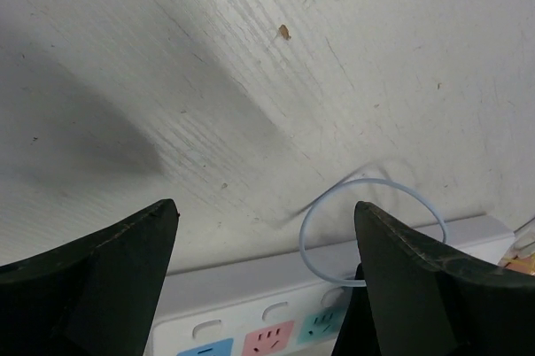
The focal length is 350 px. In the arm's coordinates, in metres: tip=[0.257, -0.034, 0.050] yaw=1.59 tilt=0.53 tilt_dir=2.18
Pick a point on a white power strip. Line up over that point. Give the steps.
White power strip: at (227, 319)
Going straight down, the gripper lands at: (235, 166)
Gap right in the image ≈ -0.022 m
Gap up in the image ≈ -0.084 m
Image right, in the arm's axes = (cos(yaw), sin(yaw)) = (cos(1.59), sin(1.59)) = (-0.019, 1.000)
Image up, in the arm's axes = (-sin(yaw), cos(yaw)) = (-1.000, -0.019)
Move = gap right × image right + gap up × image up = -0.022 × (-0.019, 1.000) + (-0.084) × (-1.000, -0.019) = (0.084, -0.020) m
Target = tip + move = (0.257, -0.034) + (0.084, -0.020) = (0.341, -0.054) m
Distance to move = √(0.084² + (-0.020)²) = 0.086 m
Lined up before the move (within 0.02 m)? 0.086 ≥ 0.02, so no
